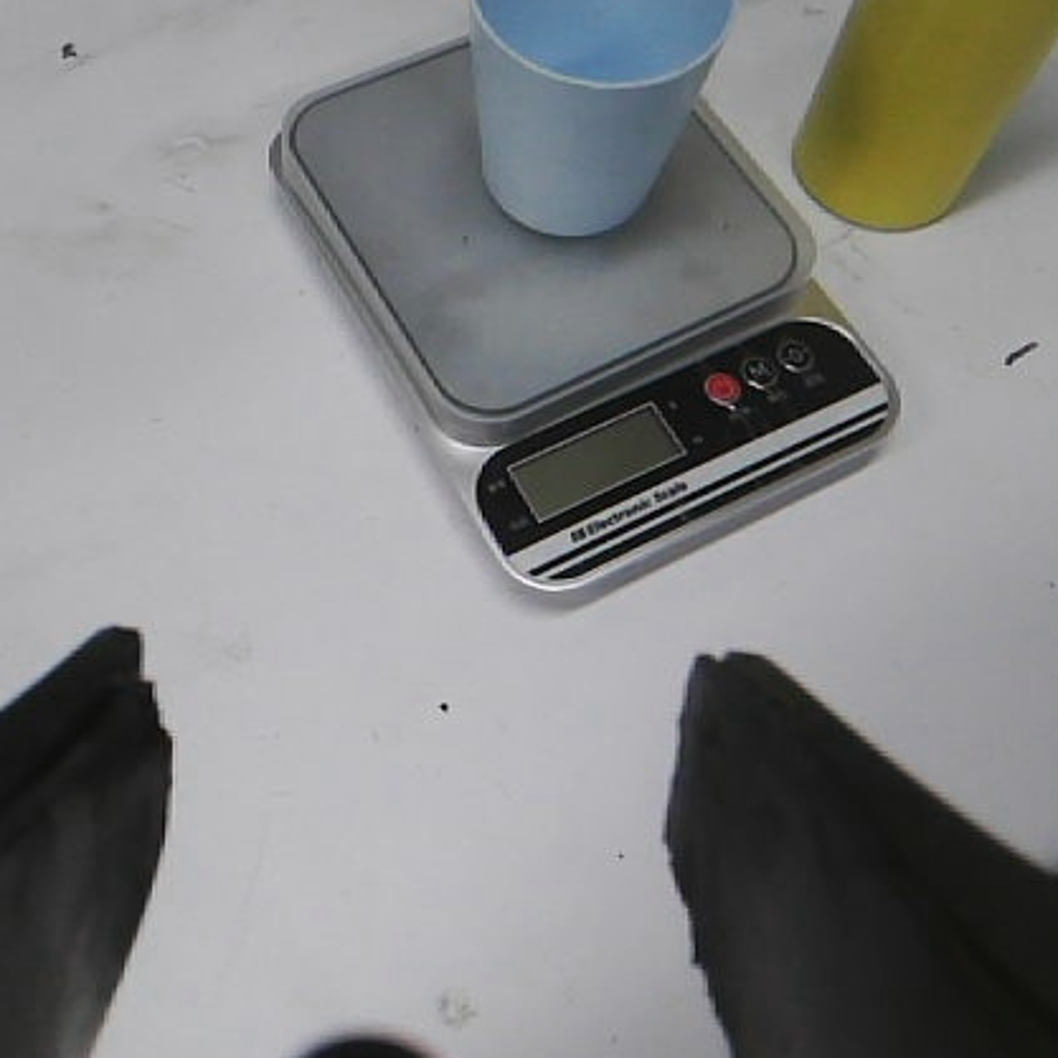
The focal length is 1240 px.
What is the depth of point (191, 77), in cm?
48.8
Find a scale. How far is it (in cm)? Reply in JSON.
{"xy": [648, 384], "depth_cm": 40.6}
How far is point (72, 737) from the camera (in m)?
0.10
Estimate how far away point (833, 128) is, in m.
0.45
